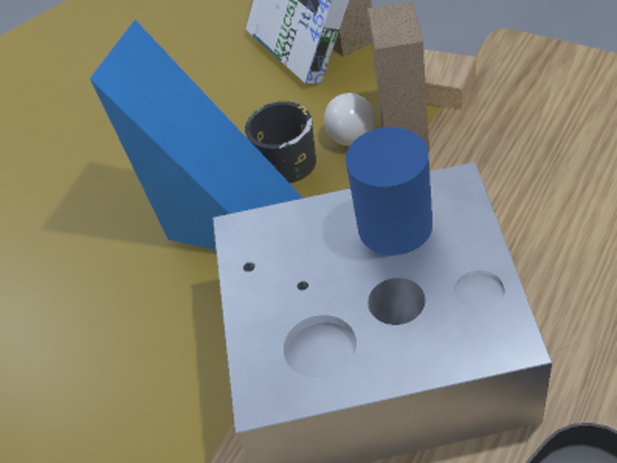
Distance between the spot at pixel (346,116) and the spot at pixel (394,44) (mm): 80 mm
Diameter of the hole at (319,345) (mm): 40 mm
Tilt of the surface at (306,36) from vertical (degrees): 32 degrees
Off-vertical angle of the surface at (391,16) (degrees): 90 degrees
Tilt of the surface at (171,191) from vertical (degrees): 0 degrees
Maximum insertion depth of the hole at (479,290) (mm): 4 mm
